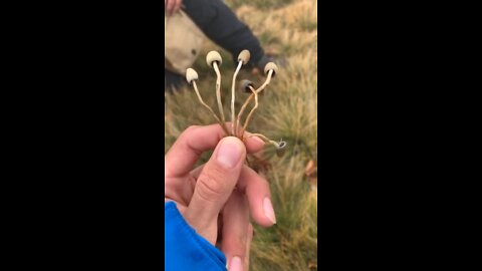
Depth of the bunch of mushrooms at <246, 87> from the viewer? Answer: 32.9cm
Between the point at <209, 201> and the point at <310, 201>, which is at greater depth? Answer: the point at <310, 201>
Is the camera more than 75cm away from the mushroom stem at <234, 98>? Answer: no
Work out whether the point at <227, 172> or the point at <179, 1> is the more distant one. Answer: the point at <179, 1>
